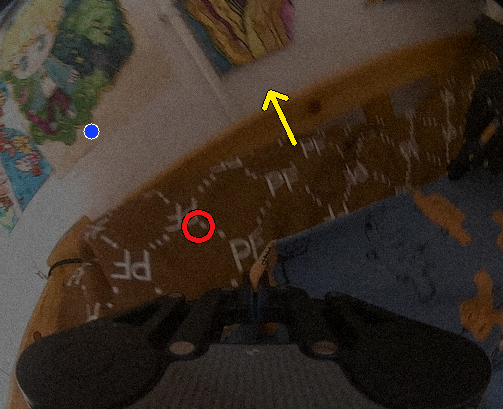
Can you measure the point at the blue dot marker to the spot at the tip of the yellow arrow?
11.1 inches
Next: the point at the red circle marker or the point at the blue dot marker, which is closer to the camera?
the point at the red circle marker
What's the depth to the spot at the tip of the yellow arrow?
13.4 inches
